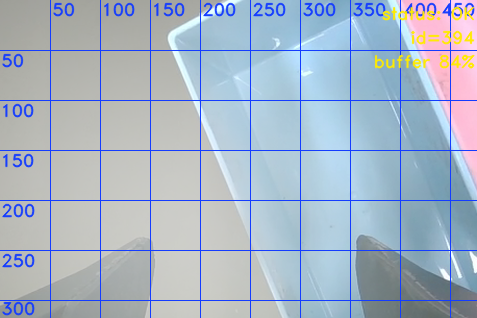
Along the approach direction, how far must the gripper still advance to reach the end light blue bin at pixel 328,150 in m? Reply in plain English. 0.064 metres from the fingertips.
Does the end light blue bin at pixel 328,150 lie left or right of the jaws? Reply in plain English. The answer is right.
